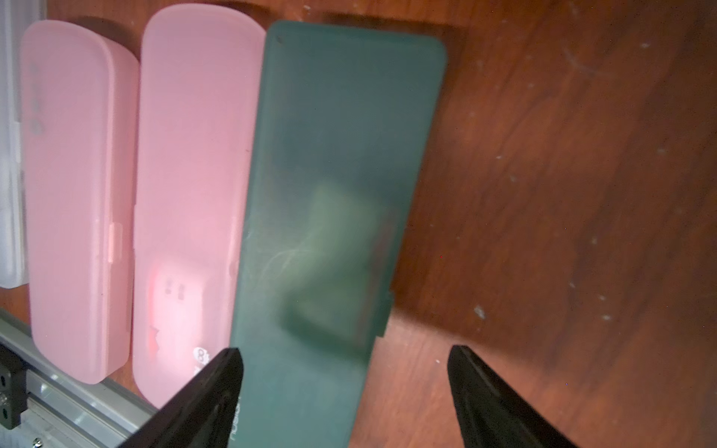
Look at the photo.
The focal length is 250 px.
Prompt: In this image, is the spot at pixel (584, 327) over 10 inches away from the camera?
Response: No.

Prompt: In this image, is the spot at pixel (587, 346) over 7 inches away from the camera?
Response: No.

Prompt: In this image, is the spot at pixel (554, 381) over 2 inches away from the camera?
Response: Yes.

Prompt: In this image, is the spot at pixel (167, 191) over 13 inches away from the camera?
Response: No.

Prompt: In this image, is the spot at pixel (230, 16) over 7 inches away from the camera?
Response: No.

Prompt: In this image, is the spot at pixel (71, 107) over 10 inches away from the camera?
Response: No.

